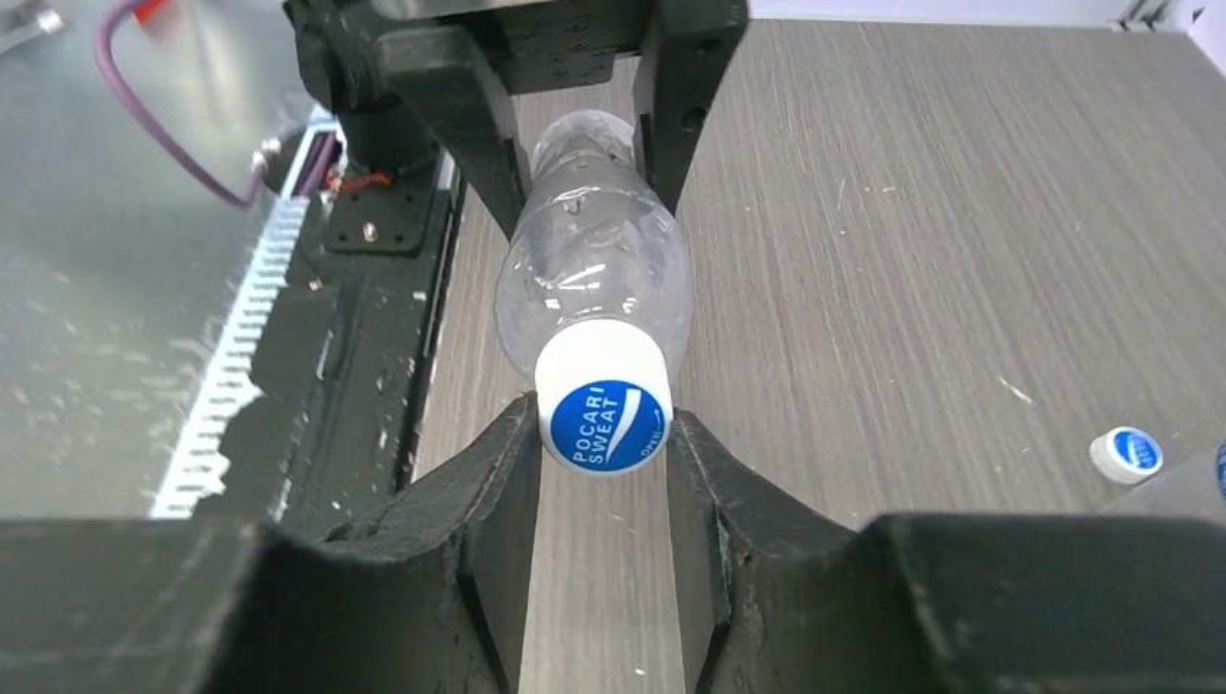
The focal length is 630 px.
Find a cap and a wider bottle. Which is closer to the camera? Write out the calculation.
Cap: at (602, 372), depth ≈ 13.3 cm
Wider bottle: at (593, 302), depth ≈ 15.6 cm
Comparison: 13.3 < 15.6
Closer: cap
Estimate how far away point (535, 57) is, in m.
0.18
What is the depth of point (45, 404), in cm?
37.0
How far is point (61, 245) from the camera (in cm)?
43.8
